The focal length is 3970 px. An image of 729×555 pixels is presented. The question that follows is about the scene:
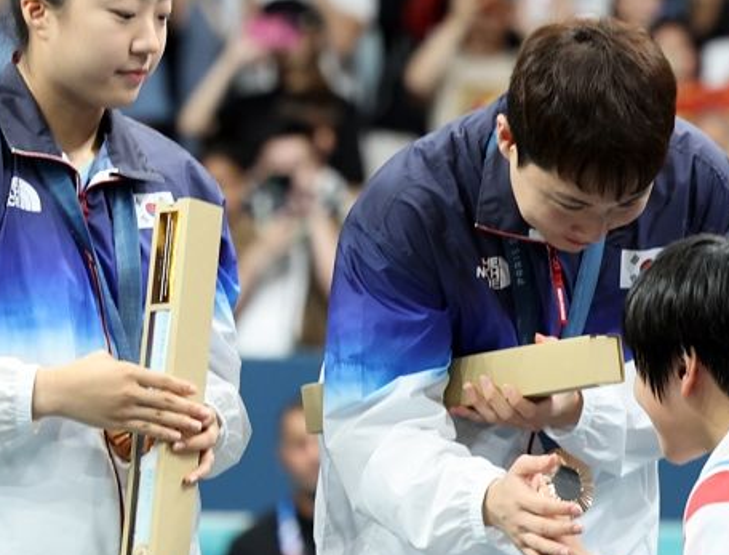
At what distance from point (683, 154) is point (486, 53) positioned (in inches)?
375

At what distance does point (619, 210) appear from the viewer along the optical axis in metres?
6.46

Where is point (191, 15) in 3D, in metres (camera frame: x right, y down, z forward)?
(-0.71, -1.08, 16.33)

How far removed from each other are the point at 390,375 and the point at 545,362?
0.48m

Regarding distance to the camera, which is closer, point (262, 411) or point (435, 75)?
point (262, 411)

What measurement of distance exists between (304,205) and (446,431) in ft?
27.6

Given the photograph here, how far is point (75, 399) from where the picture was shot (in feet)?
20.3

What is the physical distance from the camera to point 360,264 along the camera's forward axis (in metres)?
6.96

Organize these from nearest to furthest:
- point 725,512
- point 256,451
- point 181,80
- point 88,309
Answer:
point 725,512, point 88,309, point 256,451, point 181,80

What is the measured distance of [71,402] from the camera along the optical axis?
6188 mm

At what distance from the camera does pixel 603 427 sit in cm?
682

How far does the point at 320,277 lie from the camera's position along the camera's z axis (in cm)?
1487

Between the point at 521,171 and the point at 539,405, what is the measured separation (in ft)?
1.33

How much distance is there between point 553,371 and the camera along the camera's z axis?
21.2 feet

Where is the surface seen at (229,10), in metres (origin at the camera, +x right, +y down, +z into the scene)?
(-0.56, -1.11, 16.53)

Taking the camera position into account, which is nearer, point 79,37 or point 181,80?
point 79,37

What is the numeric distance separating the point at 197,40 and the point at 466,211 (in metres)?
9.56

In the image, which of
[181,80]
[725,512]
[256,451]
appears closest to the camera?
[725,512]

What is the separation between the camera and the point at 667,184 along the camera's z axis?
6.99 meters

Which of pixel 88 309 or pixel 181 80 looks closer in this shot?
pixel 88 309

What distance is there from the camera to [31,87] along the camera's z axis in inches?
265

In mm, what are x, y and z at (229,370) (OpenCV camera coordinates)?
(-240, 165, 7045)

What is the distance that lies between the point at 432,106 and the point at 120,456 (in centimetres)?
999
